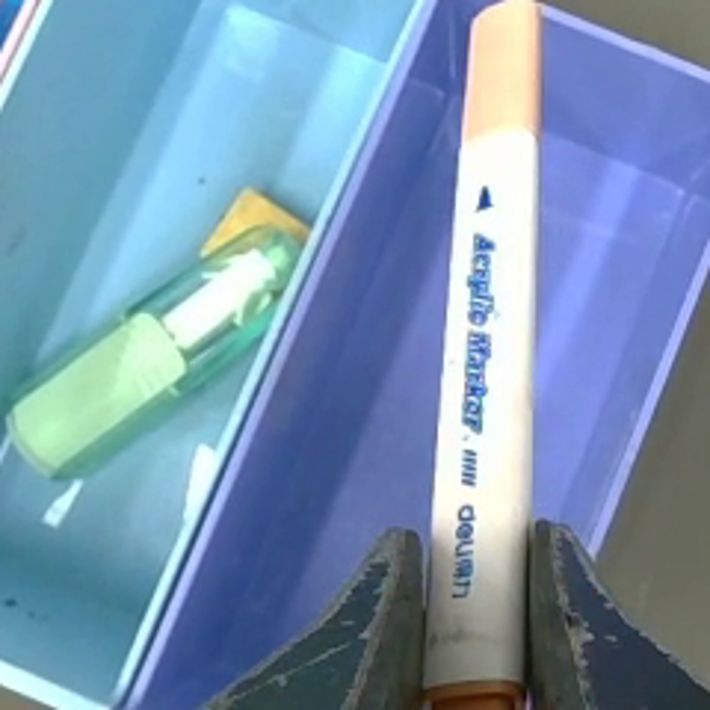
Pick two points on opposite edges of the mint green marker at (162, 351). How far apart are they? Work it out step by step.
True span ≈ 2.5 cm
Edge pixels: (131, 308), (192, 391)
Span in pixels = sqrt((192 - 131)^2 + (391 - 308)^2) = 103 px
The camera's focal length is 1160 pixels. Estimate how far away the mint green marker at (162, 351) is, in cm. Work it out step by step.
Distance = focal length * true span / span in pixels = 1160 * 2.5 / 103 = 28.2 cm
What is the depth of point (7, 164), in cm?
24.7
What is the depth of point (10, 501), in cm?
29.6
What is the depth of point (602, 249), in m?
0.304
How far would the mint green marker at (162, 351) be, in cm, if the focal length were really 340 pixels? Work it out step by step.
Distance = focal length * true span / span in pixels = 340 * 2.5 / 103 = 8.3 cm
